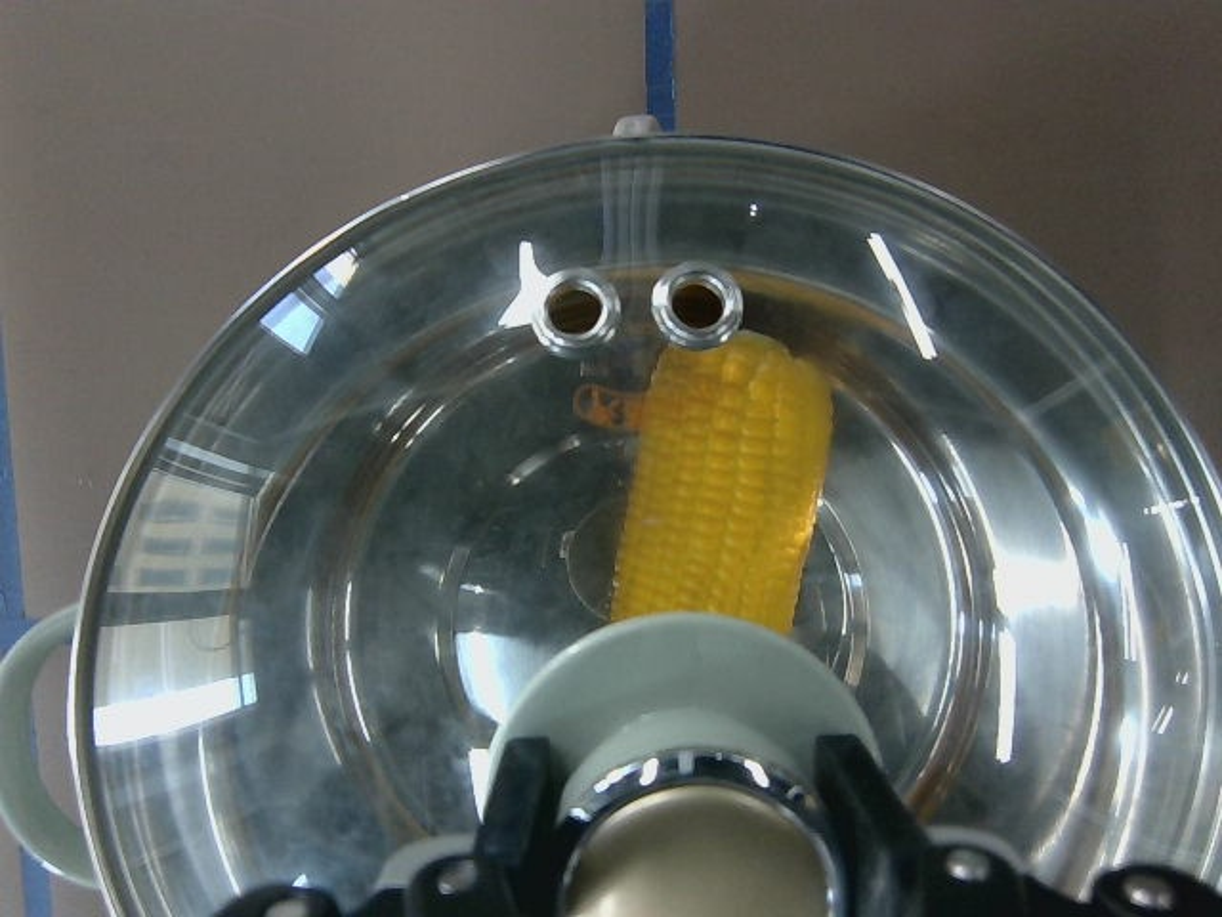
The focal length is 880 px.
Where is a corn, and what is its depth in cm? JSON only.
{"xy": [730, 497], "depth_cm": 22.0}
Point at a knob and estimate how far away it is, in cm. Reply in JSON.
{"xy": [697, 870], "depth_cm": 12.4}
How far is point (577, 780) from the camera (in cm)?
13.8
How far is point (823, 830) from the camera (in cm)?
12.7
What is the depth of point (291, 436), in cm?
21.3
